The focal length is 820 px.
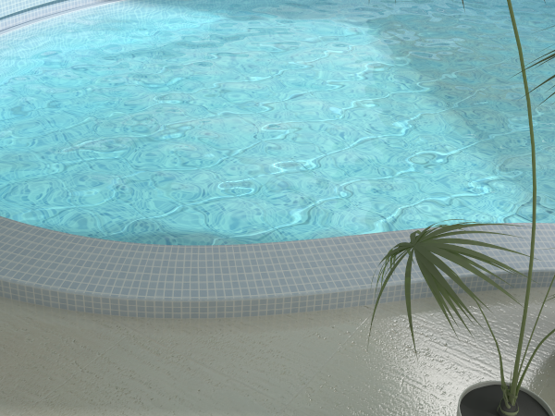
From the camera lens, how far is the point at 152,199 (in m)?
4.09

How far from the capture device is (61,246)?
308 cm

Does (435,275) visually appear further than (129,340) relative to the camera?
No

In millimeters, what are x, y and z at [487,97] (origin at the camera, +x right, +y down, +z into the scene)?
(1419, -745, 5514)

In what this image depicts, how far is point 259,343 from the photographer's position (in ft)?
9.11

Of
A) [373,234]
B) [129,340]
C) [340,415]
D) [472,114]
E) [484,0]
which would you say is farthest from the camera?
[484,0]

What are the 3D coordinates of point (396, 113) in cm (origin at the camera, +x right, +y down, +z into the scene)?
(75, -60, 520)

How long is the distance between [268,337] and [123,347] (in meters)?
0.49

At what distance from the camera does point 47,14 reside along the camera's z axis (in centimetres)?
654

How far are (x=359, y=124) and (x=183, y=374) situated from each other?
273 centimetres

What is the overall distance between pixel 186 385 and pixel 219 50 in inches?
152

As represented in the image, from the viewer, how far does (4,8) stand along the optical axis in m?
6.01

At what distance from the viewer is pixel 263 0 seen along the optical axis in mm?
7210

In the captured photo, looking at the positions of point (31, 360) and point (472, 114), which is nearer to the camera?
point (31, 360)

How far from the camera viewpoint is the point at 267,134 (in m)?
4.82

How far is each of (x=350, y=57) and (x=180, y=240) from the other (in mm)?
2775

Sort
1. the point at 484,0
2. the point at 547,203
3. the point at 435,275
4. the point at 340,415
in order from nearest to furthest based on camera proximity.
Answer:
the point at 435,275
the point at 340,415
the point at 547,203
the point at 484,0

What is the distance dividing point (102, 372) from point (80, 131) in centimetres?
238

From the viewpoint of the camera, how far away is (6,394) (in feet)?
8.23

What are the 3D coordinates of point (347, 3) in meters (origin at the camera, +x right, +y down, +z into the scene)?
(0.62, -1.82, 7.28)

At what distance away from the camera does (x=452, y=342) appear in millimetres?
2830

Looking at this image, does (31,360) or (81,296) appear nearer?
(31,360)

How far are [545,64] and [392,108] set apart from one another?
1626 millimetres
